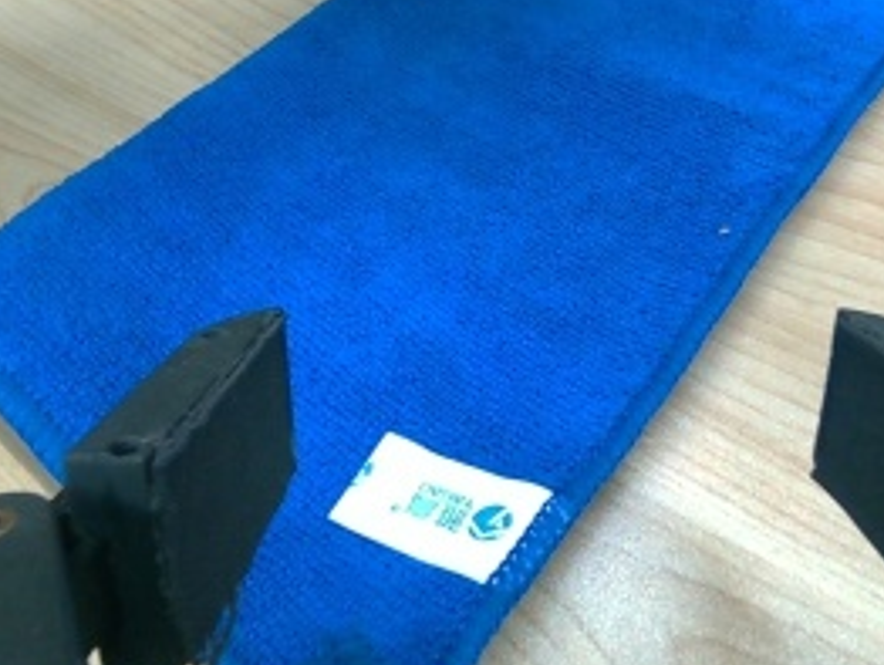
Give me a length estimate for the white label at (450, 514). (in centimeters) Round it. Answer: 3
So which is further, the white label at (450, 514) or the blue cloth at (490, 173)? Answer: blue cloth
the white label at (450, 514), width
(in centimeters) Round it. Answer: 2
